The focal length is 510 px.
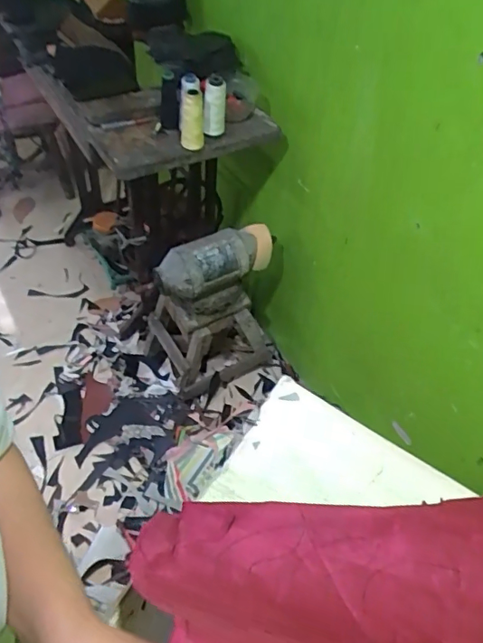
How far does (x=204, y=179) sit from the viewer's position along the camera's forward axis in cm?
144.5

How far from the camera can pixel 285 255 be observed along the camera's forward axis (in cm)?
142.0

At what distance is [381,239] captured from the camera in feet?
3.51

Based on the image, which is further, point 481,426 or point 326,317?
point 326,317

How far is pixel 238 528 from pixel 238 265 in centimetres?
73.9

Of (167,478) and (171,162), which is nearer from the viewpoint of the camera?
(171,162)

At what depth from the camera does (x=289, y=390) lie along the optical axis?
2.213ft

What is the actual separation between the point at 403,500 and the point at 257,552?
0.588 ft

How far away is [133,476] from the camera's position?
1350 millimetres

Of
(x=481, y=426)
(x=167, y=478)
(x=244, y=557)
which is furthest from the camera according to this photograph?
(x=167, y=478)

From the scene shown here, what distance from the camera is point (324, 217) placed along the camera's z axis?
1.21 m

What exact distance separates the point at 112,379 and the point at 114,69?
839mm

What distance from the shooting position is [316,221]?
1247 millimetres

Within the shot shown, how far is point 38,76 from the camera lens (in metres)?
1.14

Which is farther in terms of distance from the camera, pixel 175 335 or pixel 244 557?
pixel 175 335

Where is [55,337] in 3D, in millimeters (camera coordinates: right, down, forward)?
(-586, 50, 1620)

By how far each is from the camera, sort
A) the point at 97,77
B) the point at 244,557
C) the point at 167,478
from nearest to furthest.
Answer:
the point at 244,557, the point at 97,77, the point at 167,478

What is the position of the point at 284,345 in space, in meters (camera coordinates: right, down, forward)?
(0.136, 0.076, 1.626)

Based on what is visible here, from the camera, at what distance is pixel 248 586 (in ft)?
1.57

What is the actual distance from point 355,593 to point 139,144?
33.63 inches

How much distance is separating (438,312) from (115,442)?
2.940 feet

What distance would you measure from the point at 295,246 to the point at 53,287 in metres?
0.86

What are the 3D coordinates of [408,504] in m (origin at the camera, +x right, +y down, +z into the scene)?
(0.188, 0.206, 0.578)
